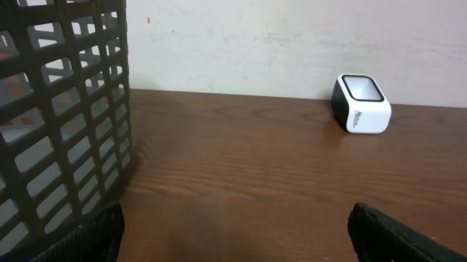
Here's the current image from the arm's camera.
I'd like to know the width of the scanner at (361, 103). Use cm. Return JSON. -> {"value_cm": 11.6}
